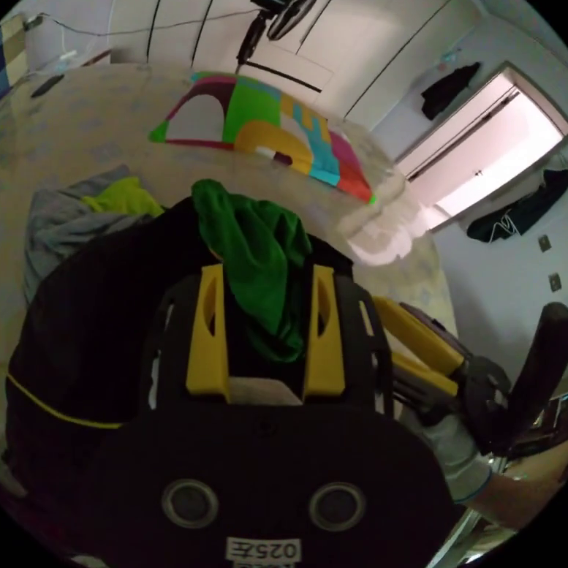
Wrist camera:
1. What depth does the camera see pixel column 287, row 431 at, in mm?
In camera coordinates, pixel column 287, row 431 has a depth of 48mm.
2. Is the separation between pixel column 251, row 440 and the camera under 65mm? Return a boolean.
true
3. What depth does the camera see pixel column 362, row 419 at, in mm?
From the lens, pixel column 362, row 419 is about 51mm away.
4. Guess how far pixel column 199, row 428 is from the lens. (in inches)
The camera sees pixel column 199, row 428 at a depth of 1.8in.
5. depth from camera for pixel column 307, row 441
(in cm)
Along the camera's viewing axis, pixel column 307, row 441 is 4.6cm out.
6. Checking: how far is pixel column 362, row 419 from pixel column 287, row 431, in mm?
Going straight from pixel column 362, row 419 to pixel column 287, row 431 covers 22mm.
